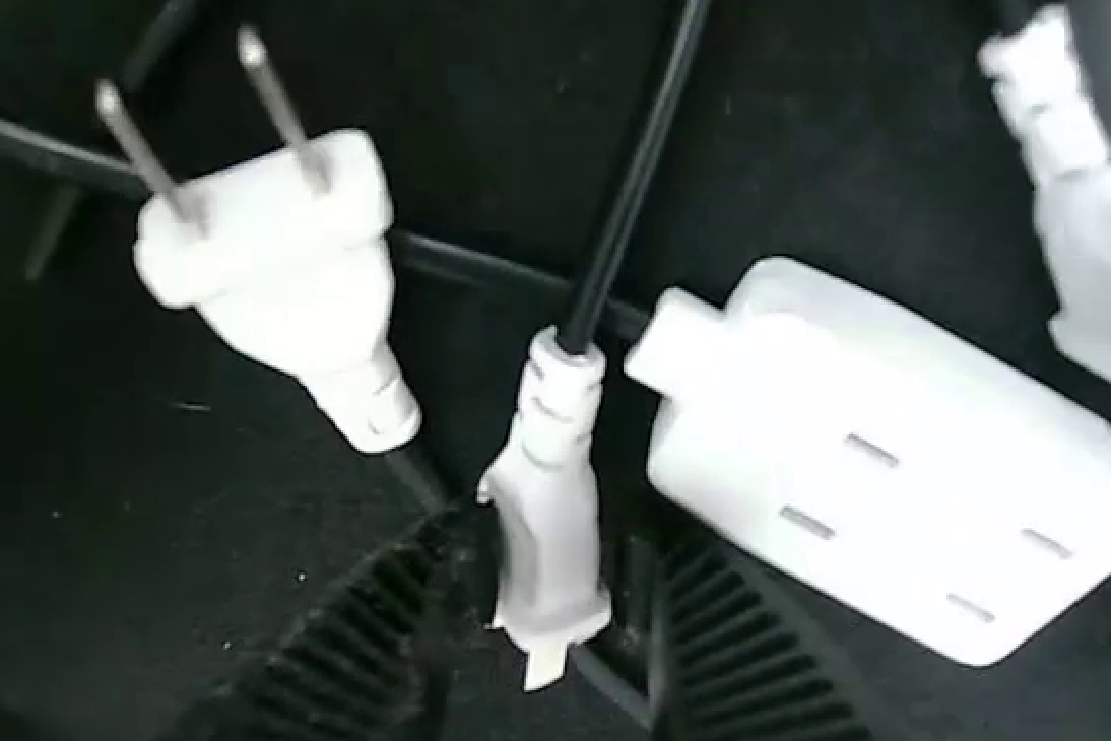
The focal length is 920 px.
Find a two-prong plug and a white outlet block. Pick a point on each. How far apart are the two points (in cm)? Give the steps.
Two-prong plug: pixel (275, 258), depth: about 9.7 cm
White outlet block: pixel (904, 480), depth: about 10.0 cm
Difference in the image plane: about 7.1 cm
Depth difference = 10.0 - 9.7 = 0.3 cm
Straight-line distance = sqrt(difference in the image plane^2 + depth difference^2) = sqrt(7.1^2 + 0.3^2) = 7.1 cm
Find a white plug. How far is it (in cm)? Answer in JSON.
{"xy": [545, 508], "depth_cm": 11.5}
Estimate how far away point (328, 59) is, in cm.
9.6
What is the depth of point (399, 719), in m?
0.093
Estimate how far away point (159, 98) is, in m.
0.099
